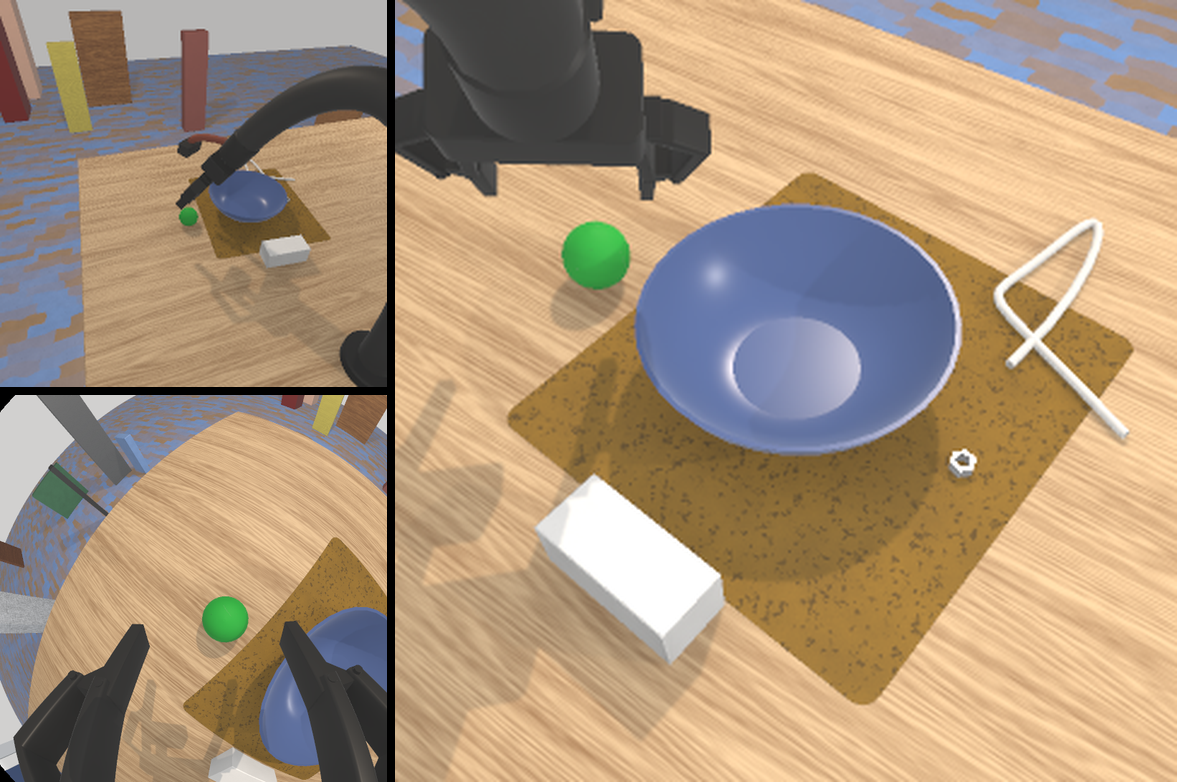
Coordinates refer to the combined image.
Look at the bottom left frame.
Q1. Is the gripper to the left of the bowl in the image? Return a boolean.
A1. true

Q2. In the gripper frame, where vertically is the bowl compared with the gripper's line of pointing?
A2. 0.065 meters down

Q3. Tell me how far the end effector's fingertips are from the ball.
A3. 0.045 meters

